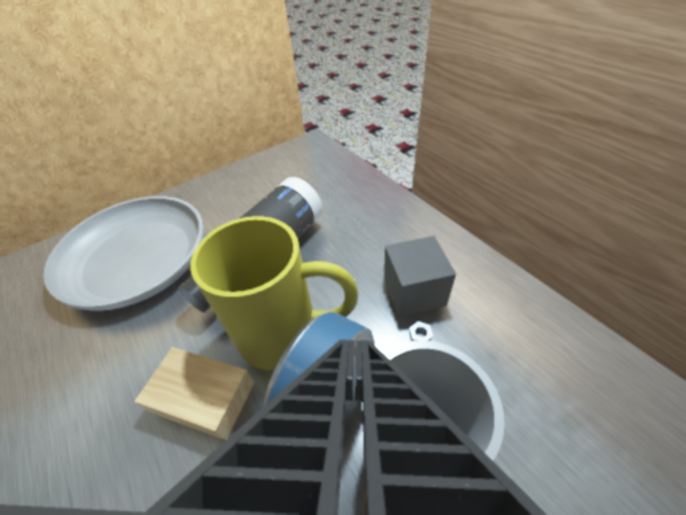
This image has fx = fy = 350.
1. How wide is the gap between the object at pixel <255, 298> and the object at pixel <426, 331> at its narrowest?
around 2 in
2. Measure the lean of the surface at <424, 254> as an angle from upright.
around 90°
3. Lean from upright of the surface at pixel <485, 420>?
around 5°
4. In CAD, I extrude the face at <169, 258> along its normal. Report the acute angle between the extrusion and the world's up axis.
around 0°
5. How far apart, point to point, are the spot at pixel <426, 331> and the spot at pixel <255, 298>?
around 6 in
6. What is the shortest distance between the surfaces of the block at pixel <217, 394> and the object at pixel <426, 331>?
around 5 in
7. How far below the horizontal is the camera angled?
around 48°
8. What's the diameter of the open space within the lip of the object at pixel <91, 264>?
around 6 in
